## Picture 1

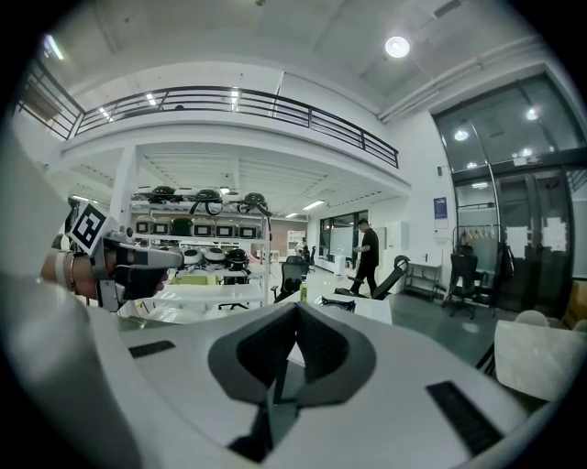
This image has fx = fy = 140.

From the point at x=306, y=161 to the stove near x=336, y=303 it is 1.94 metres.
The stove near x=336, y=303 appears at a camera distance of 0.73 metres.
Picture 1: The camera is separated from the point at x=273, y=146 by 1.67 metres.
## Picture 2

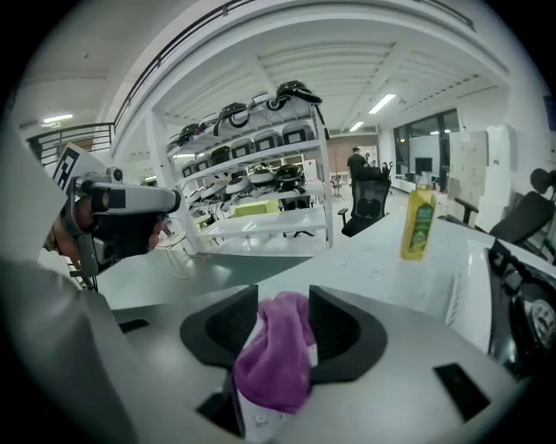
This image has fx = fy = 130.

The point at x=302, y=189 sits 1.11 metres from the camera.
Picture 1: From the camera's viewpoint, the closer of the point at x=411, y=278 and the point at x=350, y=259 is the point at x=411, y=278.
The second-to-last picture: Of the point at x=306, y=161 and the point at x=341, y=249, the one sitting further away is the point at x=341, y=249.
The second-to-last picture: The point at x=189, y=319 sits 1.64 metres from the camera.
